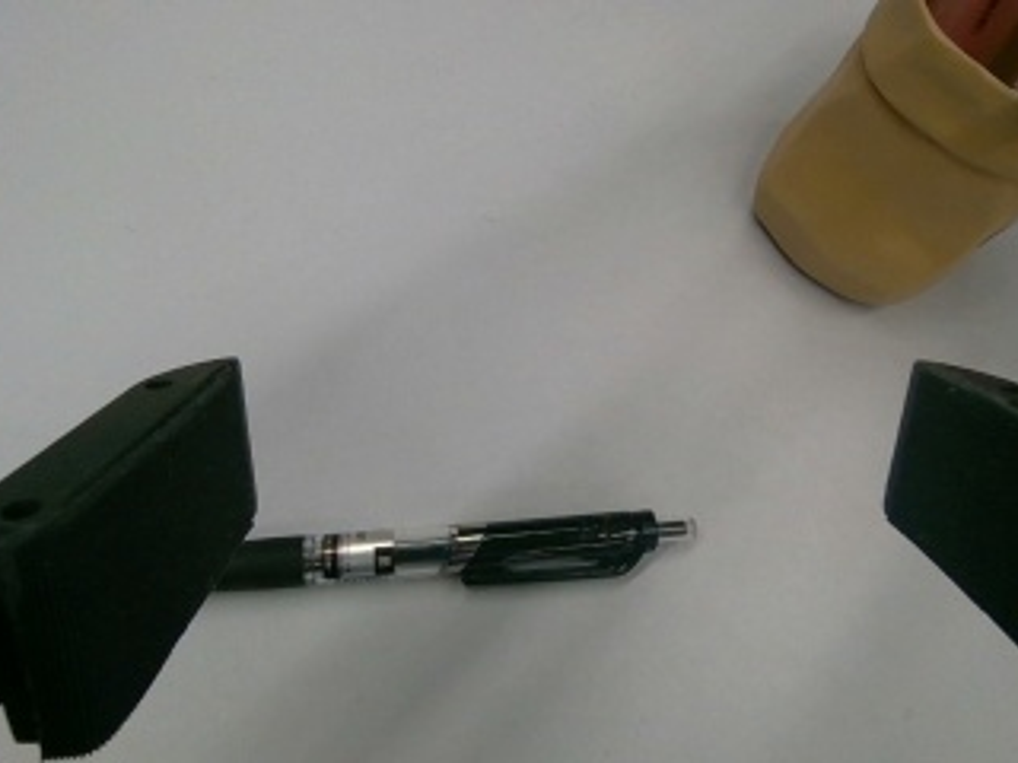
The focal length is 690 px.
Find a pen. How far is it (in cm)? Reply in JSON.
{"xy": [577, 548], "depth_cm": 17.2}
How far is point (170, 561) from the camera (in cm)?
7.4
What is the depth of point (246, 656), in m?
0.16
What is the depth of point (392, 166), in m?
0.22
